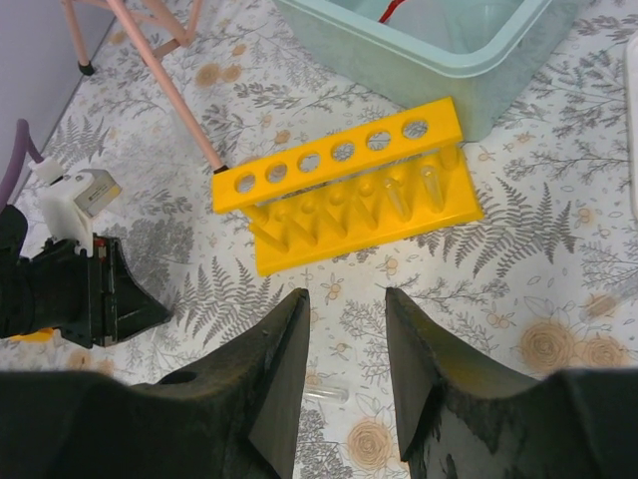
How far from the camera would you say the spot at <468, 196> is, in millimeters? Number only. 394
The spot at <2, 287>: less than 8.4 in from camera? no
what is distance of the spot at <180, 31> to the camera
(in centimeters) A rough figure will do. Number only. 57
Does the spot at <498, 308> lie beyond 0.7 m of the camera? no
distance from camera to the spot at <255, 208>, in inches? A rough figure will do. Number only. 17
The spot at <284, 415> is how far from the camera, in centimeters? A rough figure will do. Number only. 10
